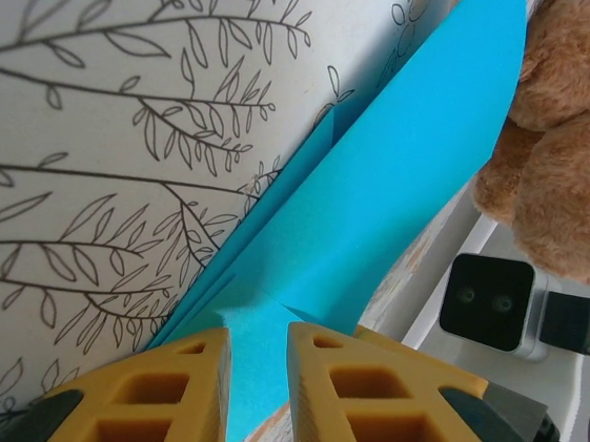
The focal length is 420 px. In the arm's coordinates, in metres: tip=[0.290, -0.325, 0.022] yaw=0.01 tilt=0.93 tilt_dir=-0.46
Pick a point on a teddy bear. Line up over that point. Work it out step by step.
Teddy bear: pixel (533, 185)
Spot straight below the gripper: (239, 328)
Error right in the picture: about 0.218 m
Error up in the picture: about -0.098 m, after correcting for the viewing angle (in raw pixels, the point is above the landing spot)
Picture right, in the arm's axes = (cos(yaw), sin(yaw)) = (cos(0.01), sin(0.01)) = (1.000, 0.010)
Picture up, in the arm's axes = (-sin(yaw), cos(yaw)) = (-0.010, 1.000)
Move = error right * picture right + error up * picture up = 0.218 * (1.000, 0.010) + (-0.098) * (-0.010, 1.000) = (0.219, -0.096) m
Target = tip + move = (0.290, -0.325) + (0.219, -0.096) = (0.509, -0.421) m
Length of the move = sqrt(0.219^2 + (-0.096)^2) = 0.239 m
Already lined up (within 0.02 m)? 0.239 >= 0.02, so no
